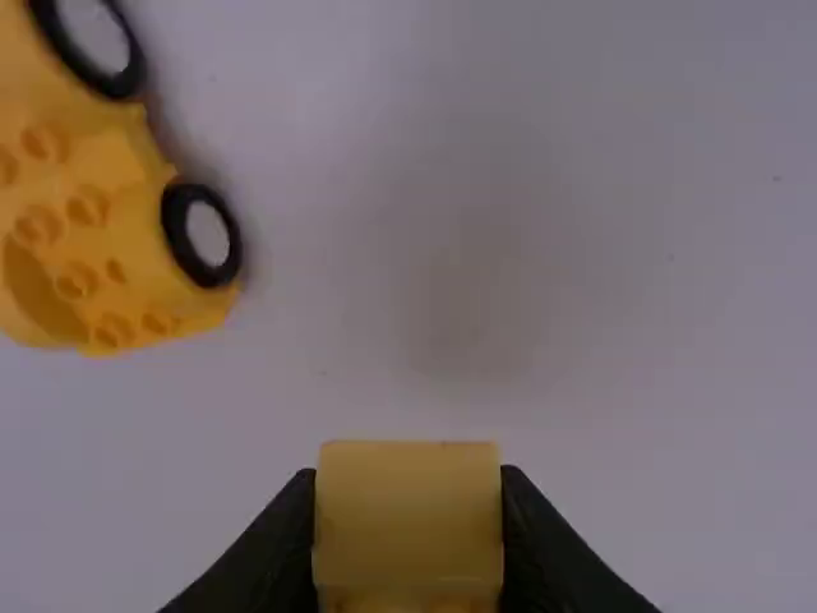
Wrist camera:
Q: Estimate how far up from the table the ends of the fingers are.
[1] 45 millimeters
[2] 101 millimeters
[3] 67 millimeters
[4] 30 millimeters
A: [3] 67 millimeters
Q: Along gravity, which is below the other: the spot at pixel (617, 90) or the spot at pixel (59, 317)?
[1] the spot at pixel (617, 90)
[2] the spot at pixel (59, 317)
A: [1] the spot at pixel (617, 90)
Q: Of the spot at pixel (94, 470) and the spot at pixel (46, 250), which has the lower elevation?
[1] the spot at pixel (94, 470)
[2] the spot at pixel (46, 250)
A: [1] the spot at pixel (94, 470)
